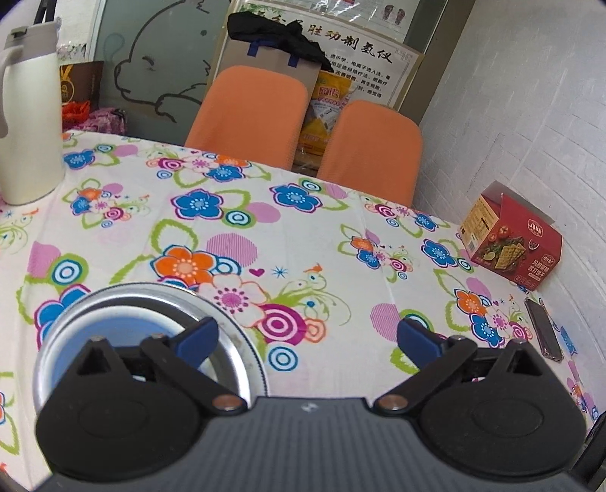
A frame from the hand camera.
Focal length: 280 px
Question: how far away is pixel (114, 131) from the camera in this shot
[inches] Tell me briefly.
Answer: It's roughly 42.6 inches from the lens.

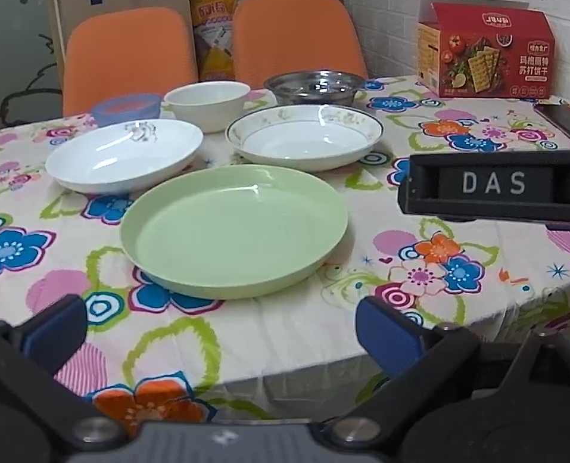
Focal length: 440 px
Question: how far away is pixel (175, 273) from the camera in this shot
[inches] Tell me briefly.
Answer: It's roughly 12.3 inches from the lens.

